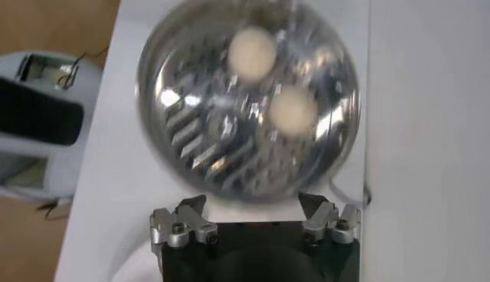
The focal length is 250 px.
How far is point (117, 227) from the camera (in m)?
0.471
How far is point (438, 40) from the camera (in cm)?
65.0
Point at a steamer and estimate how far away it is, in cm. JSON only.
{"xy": [176, 145], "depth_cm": 36.8}
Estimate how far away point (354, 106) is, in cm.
34.6
